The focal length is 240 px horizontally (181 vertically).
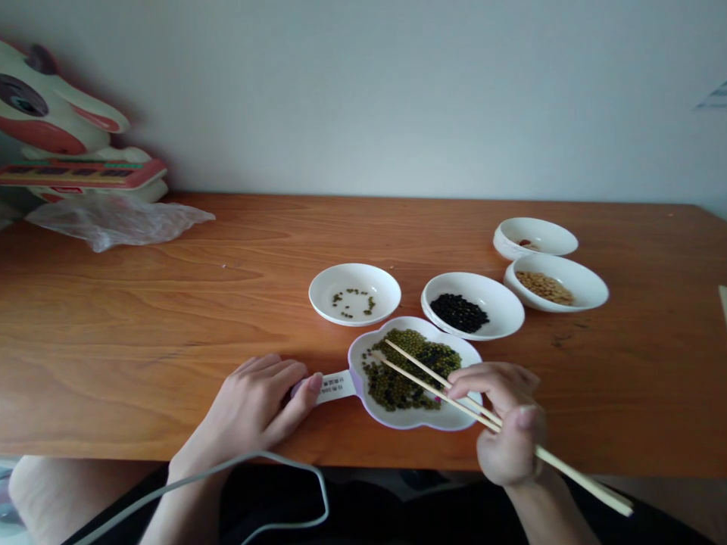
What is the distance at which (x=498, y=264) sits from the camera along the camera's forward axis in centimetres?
43.8

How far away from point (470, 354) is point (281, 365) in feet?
0.693

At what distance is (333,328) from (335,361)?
53 millimetres

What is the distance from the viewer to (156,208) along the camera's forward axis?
40.8cm

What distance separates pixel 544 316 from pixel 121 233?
0.713 m

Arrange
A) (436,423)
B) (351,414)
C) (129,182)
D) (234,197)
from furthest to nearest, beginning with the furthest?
(234,197) > (129,182) > (351,414) > (436,423)

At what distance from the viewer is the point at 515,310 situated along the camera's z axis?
306 millimetres

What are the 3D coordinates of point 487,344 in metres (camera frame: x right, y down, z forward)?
(0.164, 0.129, 0.330)

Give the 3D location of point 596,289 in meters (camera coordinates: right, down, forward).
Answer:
(0.308, 0.031, 0.340)

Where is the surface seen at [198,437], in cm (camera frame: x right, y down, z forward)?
(-15.0, 19.8, 19.8)

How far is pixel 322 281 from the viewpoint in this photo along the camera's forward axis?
0.314 m

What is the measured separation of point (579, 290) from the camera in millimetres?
355

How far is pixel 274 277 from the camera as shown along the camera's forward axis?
1.217ft

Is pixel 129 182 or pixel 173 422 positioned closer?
pixel 173 422

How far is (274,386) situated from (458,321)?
0.246 m

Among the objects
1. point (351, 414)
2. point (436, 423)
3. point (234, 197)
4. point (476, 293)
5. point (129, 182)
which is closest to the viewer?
point (436, 423)

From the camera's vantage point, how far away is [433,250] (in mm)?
447

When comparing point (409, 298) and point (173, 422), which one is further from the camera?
point (409, 298)

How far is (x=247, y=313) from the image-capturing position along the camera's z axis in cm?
32.2

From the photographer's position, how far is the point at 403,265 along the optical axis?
412mm

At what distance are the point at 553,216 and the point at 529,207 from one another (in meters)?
0.057

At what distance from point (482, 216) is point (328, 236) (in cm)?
34.0

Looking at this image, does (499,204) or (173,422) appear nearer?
(173,422)
